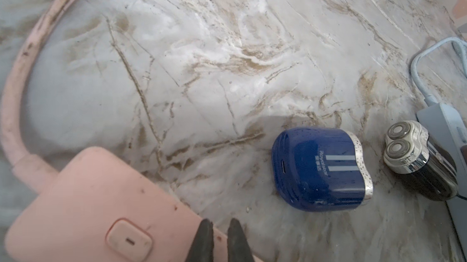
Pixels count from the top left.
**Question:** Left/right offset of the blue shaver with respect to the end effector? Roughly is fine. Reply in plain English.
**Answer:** The TCP must translate sideways to align with the blue shaver, by 64 millimetres to the right.

